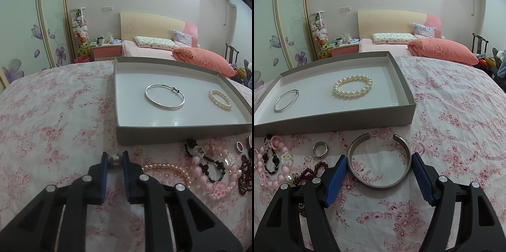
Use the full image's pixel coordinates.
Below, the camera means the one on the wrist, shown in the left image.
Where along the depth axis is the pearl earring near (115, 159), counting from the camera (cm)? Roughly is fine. Close to 12 cm.
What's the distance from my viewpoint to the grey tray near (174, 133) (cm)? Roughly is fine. 12 cm or so.
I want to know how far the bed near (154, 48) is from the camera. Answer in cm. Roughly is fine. Roughly 141 cm.
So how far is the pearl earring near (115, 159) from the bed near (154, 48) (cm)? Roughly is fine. Estimated: 177 cm.
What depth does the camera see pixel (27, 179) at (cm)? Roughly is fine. Estimated at 10 cm.
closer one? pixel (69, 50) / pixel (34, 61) Should be pixel (34, 61).
